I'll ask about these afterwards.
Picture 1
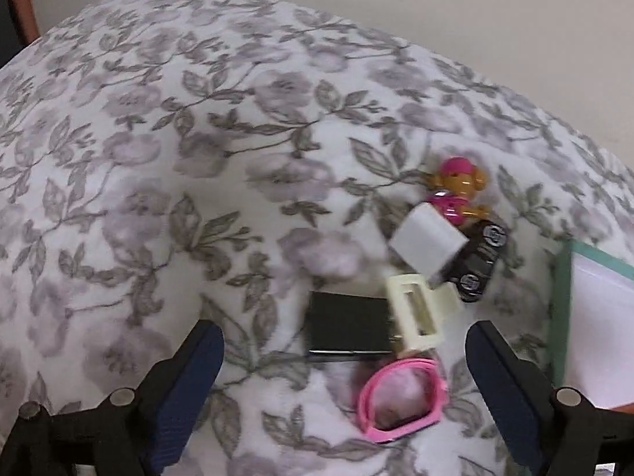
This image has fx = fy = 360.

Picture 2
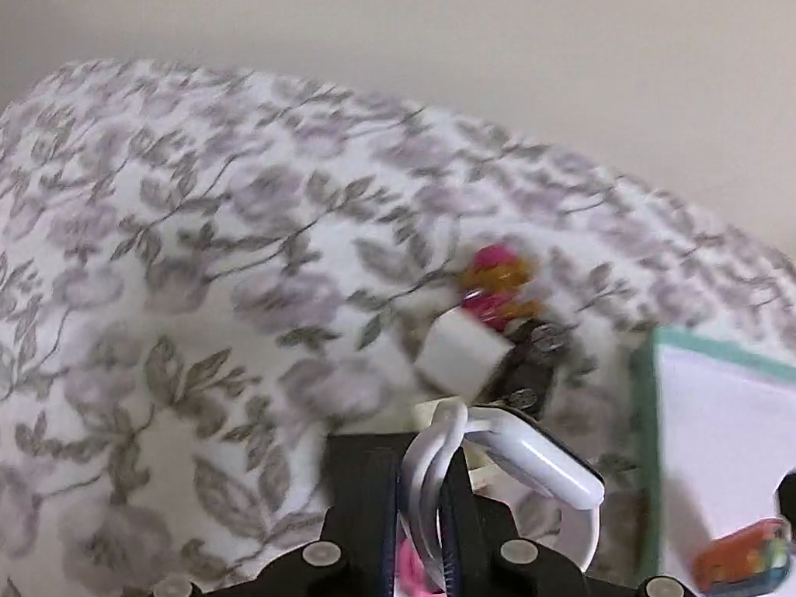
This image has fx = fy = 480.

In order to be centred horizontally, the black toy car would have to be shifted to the left.
